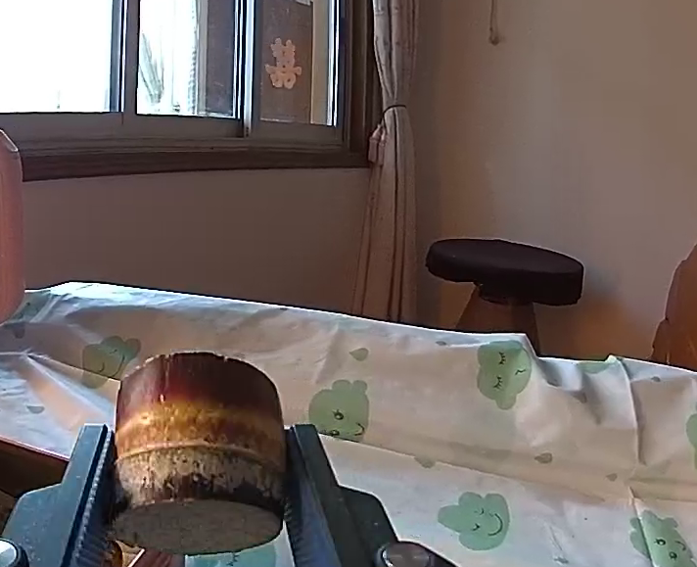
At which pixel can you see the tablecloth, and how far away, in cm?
(530, 443), 39.0 cm

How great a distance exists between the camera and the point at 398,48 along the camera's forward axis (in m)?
2.252

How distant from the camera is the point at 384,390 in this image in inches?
16.76

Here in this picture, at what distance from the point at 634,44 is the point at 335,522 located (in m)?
2.546

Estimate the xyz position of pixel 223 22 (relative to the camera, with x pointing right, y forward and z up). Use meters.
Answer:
(-0.371, 1.797, 0.853)

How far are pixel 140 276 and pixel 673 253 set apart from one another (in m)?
1.996

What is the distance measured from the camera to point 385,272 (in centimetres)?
243.1

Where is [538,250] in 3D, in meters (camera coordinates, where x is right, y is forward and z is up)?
(0.749, 2.261, 0.125)

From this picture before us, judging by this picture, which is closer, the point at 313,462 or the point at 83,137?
the point at 313,462

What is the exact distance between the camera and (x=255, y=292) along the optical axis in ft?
6.381

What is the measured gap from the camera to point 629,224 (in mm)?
2254

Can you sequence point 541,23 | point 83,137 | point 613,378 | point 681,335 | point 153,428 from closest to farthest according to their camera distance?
point 153,428
point 613,378
point 83,137
point 681,335
point 541,23

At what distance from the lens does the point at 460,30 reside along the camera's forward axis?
8.066ft

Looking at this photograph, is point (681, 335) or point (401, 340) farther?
point (681, 335)

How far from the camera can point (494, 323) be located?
6.990ft

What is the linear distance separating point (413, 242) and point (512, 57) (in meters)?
0.903

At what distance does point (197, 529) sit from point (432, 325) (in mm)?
2433

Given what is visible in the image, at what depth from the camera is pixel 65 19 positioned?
128.2 cm
